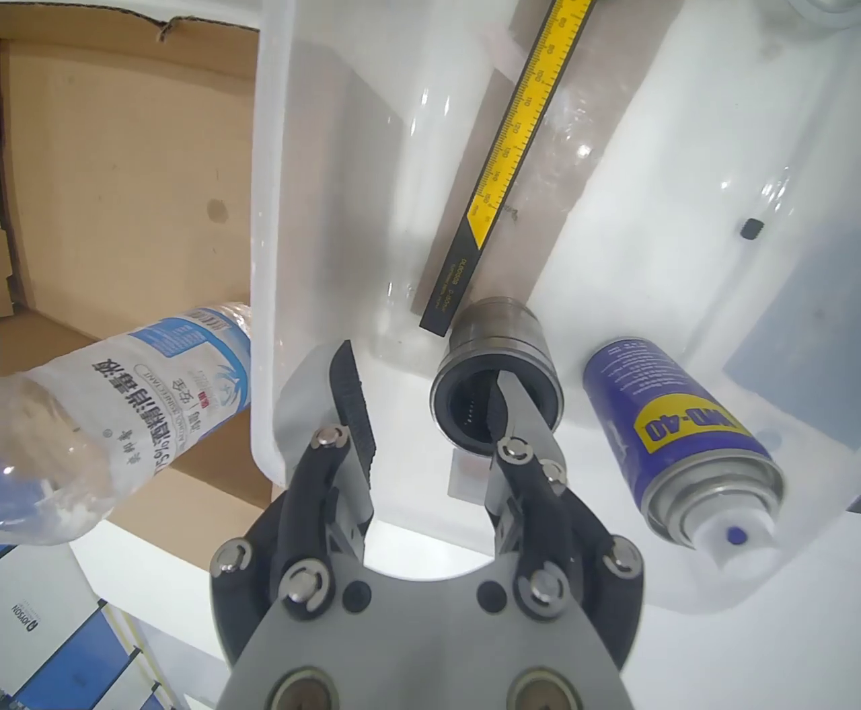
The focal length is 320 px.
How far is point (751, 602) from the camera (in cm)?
24.3
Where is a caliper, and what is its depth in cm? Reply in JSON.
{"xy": [521, 120], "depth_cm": 13.3}
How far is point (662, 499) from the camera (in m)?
0.101
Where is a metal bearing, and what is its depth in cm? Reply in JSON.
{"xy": [497, 329], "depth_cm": 13.5}
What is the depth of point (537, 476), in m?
0.084
